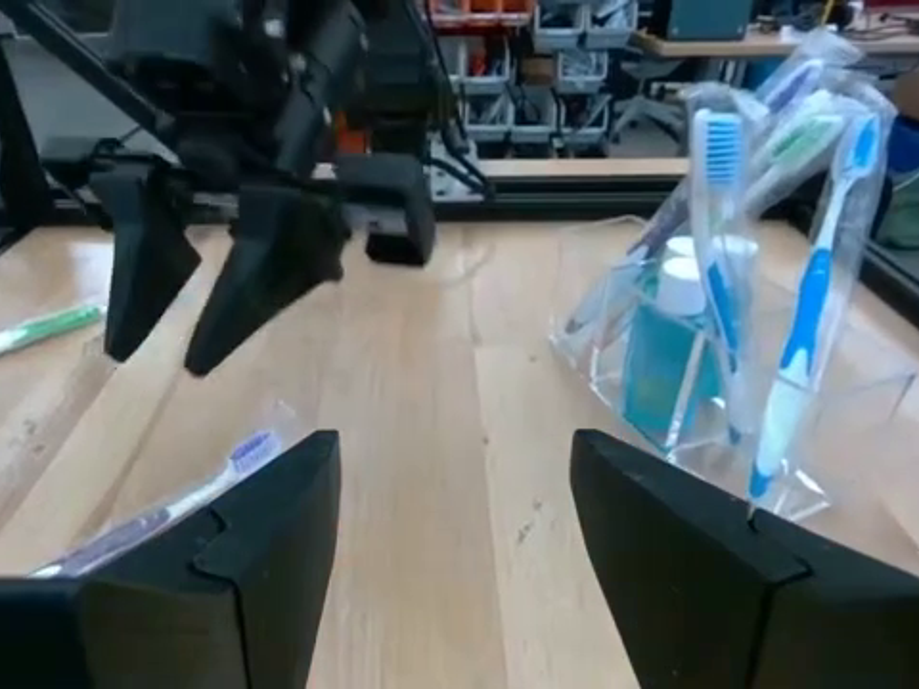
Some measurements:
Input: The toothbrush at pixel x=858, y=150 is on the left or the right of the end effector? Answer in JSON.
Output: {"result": "right"}
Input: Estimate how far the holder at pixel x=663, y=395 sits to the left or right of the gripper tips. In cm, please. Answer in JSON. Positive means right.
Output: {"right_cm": 12.9}
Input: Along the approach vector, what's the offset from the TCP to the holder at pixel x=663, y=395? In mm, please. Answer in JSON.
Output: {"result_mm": 196}
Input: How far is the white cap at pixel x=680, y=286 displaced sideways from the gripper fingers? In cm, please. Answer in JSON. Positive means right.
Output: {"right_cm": 12.6}
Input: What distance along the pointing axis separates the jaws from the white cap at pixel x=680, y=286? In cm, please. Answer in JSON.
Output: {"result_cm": 19.2}
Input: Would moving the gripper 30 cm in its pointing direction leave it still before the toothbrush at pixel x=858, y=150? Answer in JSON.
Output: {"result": false}
